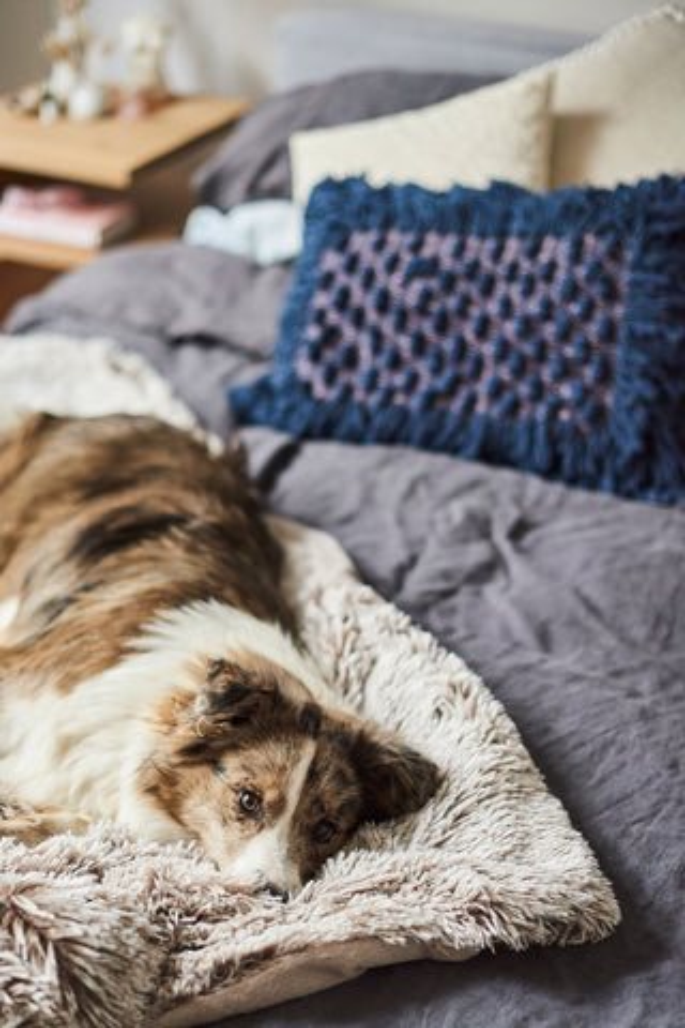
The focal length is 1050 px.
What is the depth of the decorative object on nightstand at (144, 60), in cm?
348.2
